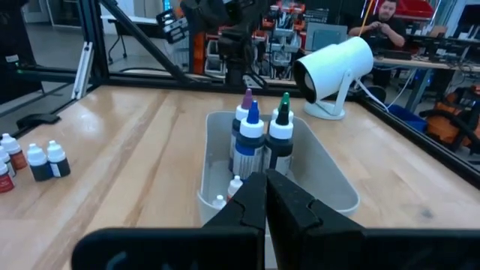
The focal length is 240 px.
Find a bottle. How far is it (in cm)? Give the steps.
Pixel: (250, 138)
Edge pixels: (236, 139), (264, 142)
Size in pixels = sqrt((264 - 236)^2 + (142 - 139)^2) = 28 px
Real size: about 3.3 cm
Depth = focal length * real size / size in pixels = 240 * 3.3 / 28 = 28.3 cm
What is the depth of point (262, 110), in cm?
59.2
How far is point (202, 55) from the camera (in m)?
2.374
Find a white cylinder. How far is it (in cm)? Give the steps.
Pixel: (320, 67)
Edge pixels: (325, 47), (340, 82)
Size in pixels = sqrt((340 - 325)^2 + (82 - 47)^2) = 38 px
Real size: about 8.5 cm
Depth = focal length * real size / size in pixels = 240 * 8.5 / 38 = 53.7 cm
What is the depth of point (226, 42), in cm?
61.8
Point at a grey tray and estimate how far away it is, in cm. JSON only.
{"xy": [316, 173], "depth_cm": 29.7}
